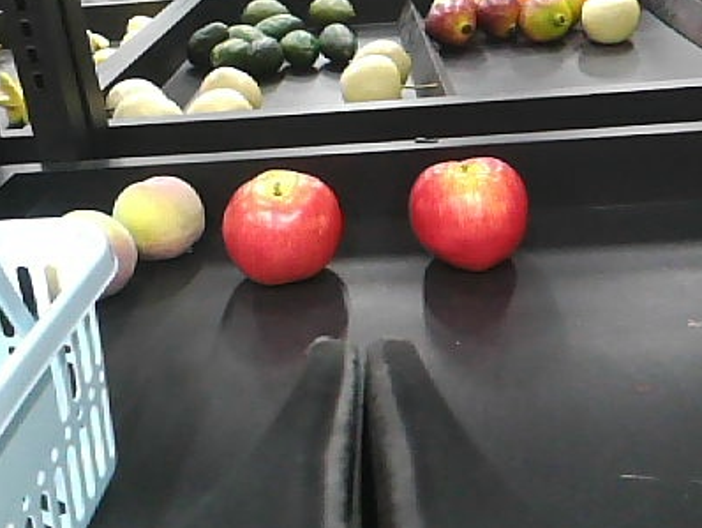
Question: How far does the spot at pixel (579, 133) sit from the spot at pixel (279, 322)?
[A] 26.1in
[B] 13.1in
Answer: [B] 13.1in

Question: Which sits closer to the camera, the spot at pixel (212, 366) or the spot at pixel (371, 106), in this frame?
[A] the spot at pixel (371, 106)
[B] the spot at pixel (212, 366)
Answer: [B] the spot at pixel (212, 366)

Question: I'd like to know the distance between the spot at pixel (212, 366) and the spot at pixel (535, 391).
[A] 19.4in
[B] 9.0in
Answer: [B] 9.0in

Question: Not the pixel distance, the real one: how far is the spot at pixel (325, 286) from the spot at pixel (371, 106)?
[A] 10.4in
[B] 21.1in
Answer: [A] 10.4in

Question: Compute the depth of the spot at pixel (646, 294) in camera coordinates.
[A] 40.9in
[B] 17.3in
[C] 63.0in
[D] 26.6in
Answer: [D] 26.6in

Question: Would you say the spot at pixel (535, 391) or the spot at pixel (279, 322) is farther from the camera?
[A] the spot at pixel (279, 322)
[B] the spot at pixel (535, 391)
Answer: [A] the spot at pixel (279, 322)

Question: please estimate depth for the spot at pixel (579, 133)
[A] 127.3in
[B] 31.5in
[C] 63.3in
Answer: [B] 31.5in

